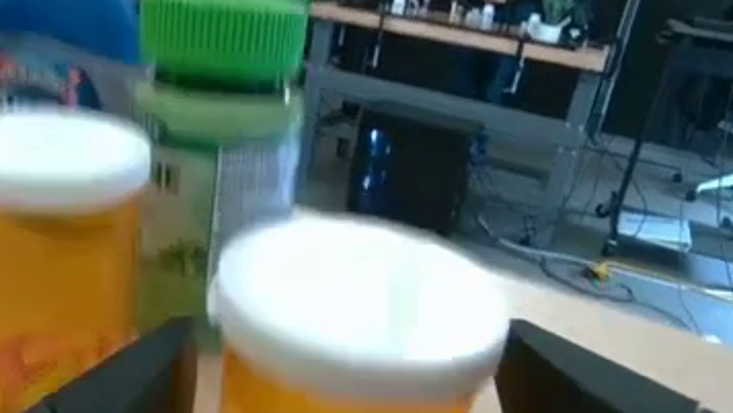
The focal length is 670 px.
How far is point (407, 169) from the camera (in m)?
2.707
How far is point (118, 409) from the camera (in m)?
0.071
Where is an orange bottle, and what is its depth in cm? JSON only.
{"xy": [348, 405], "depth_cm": 8.6}
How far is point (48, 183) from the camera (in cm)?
12.6
